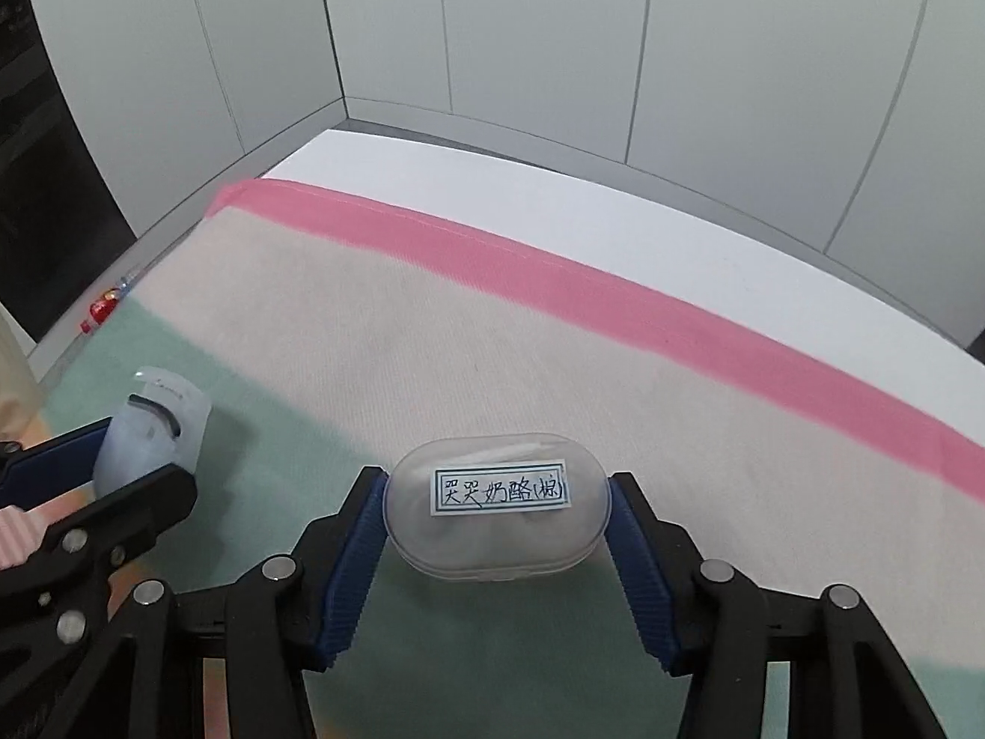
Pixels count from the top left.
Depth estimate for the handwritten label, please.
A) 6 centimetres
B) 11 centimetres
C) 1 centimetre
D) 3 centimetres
B) 11 centimetres
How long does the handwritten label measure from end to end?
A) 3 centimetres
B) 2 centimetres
A) 3 centimetres
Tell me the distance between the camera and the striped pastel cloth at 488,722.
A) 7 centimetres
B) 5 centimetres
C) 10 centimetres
C) 10 centimetres
